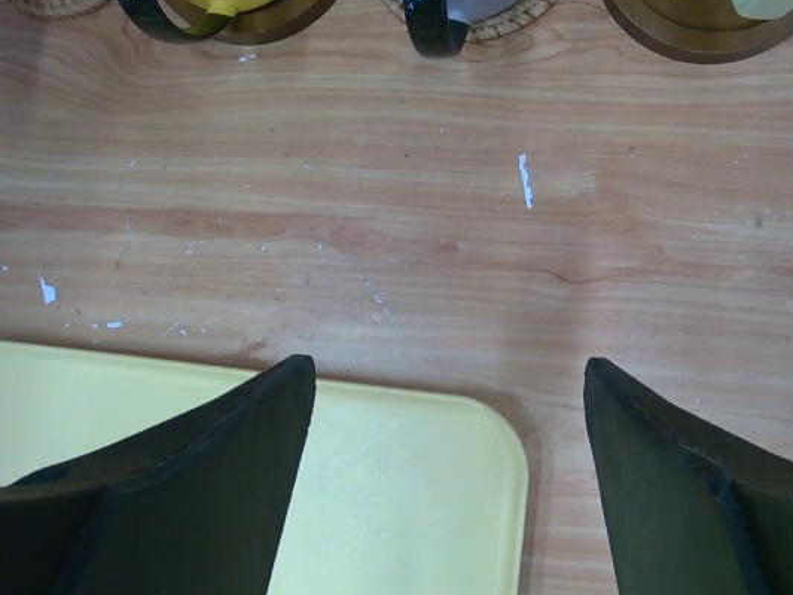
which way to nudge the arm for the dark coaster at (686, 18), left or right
Right, that's it.
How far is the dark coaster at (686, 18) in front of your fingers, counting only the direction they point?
Close to 182 mm.
